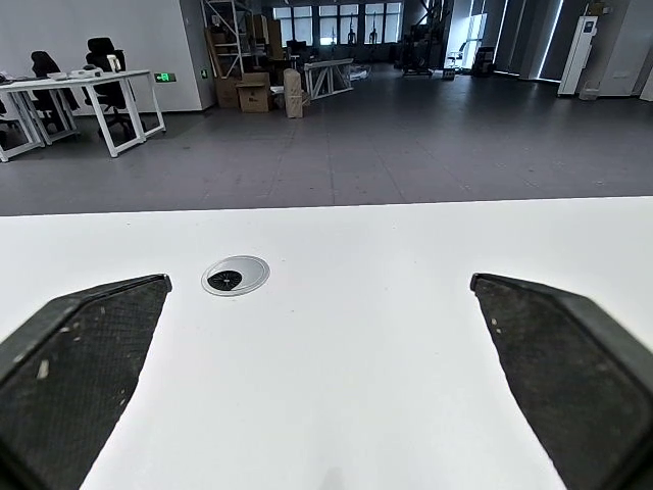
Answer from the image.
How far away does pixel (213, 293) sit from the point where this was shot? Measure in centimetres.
26.2 centimetres

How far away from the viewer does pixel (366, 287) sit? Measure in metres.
0.263 metres

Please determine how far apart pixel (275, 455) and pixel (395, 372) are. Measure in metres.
0.084 metres

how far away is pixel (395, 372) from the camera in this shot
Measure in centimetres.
19.6 centimetres

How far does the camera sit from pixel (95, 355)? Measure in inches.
2.6 inches

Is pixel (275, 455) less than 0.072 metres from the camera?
no

